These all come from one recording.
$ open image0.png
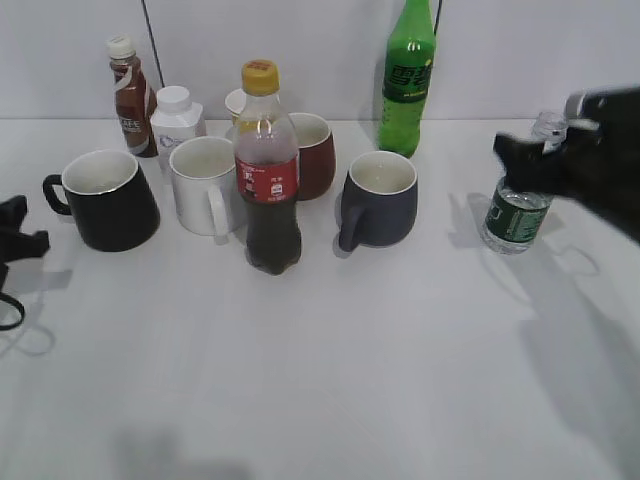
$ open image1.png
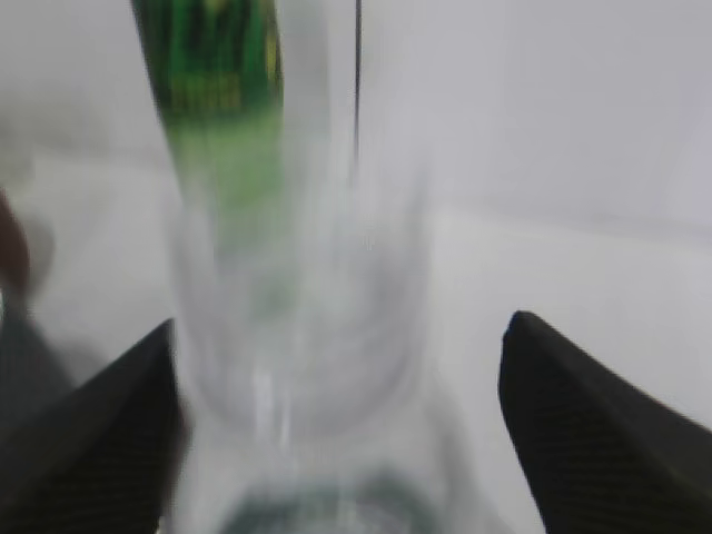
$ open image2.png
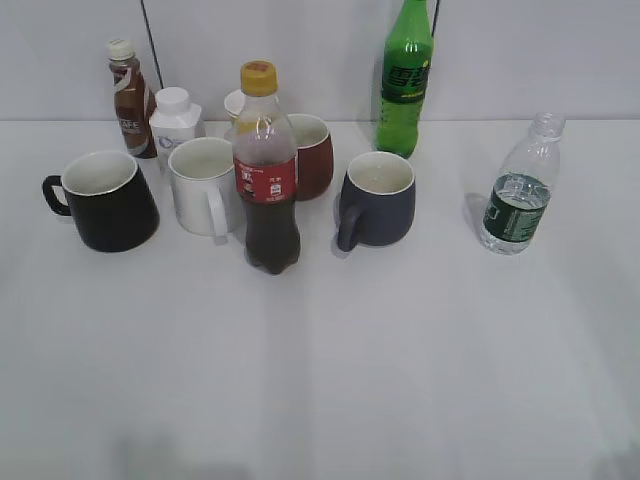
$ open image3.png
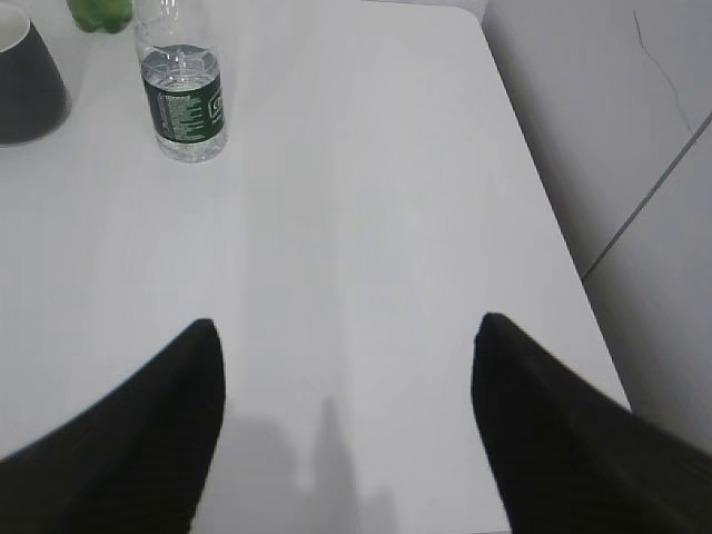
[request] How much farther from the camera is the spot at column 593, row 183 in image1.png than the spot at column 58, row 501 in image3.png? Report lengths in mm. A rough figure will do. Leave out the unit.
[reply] 275
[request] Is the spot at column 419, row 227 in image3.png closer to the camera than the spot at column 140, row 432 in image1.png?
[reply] no
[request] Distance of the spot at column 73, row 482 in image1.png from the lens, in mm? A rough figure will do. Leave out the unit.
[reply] 71
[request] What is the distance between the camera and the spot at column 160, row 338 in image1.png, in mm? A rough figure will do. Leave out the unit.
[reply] 107
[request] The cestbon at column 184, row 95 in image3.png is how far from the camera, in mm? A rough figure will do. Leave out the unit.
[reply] 416
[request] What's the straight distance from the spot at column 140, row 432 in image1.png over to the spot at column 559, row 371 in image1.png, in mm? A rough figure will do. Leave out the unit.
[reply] 71
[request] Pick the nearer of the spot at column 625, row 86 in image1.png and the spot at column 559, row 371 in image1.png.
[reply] spot at column 559, row 371 in image1.png
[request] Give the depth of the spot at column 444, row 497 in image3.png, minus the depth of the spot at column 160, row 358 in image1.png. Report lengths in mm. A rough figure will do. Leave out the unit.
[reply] 220
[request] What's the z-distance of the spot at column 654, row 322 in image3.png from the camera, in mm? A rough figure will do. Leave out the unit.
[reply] 405
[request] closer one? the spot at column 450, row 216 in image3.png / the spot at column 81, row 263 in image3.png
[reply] spot at column 81, row 263 in image3.png
